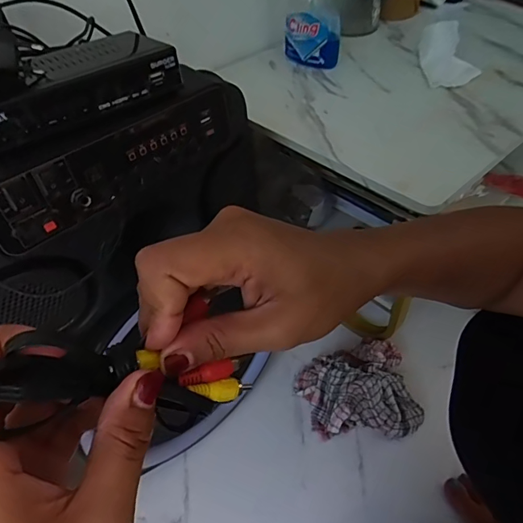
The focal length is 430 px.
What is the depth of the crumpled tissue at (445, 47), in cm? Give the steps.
Edge pixels: (429, 24), (458, 87)
Physical size ≈ 10.6 cm
Size in the image = √((458 − 429)² + (87 − 24)²) = 69 px
Depth = focal length × physical size / size in the image = 430 × 10.6 / 69 = 66.1 cm
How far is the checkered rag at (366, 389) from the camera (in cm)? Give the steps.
Edge pixels: (294, 393), (409, 393)
Physical size ≈ 18.5 cm
Size in the image = 409 − 294 = 115 px
Depth = focal length × physical size / size in the image = 430 × 18.5 / 115 = 69.2 cm
